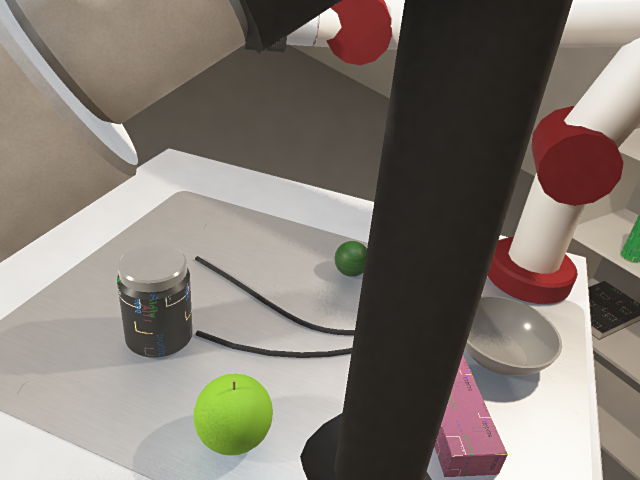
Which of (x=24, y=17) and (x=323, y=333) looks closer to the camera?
(x=24, y=17)

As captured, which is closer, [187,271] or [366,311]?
[366,311]

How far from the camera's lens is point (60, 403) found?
521 millimetres

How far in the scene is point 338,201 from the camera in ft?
2.973

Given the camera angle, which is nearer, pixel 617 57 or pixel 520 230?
pixel 617 57

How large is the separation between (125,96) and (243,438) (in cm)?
37.4

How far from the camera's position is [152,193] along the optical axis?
870 millimetres

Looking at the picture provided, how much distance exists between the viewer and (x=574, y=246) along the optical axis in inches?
63.92

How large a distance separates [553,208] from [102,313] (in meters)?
0.554

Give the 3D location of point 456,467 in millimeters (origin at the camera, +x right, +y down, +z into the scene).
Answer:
(122, 203, 486)

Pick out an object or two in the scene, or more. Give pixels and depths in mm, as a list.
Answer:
- box [468,432]: 499 mm
- bowl [512,337]: 652 mm

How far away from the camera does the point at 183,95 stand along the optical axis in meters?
3.717

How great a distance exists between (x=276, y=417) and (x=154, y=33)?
452 mm

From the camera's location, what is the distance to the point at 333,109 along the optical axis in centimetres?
376.6

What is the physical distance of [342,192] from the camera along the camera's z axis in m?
2.766

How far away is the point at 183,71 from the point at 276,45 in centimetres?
56.2

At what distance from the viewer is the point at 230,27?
0.149 metres

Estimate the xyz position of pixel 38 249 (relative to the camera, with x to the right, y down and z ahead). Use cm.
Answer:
(-37.3, 1.3, 72.1)
